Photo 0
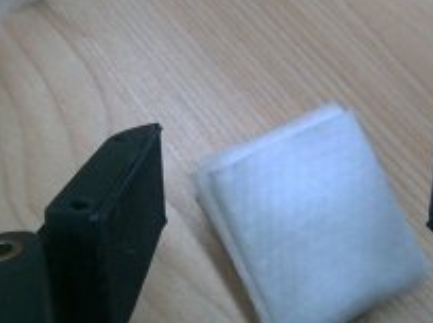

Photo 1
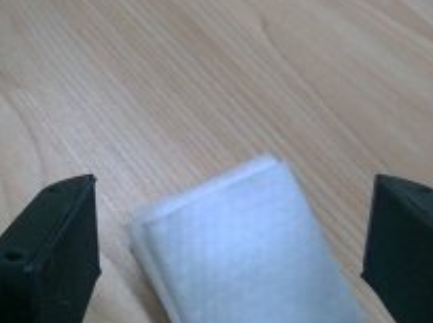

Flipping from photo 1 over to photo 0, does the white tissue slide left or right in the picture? Right
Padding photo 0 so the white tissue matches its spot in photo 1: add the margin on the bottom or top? Top
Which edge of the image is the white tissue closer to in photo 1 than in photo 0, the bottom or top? Bottom
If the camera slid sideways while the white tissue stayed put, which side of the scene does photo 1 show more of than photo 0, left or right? Right
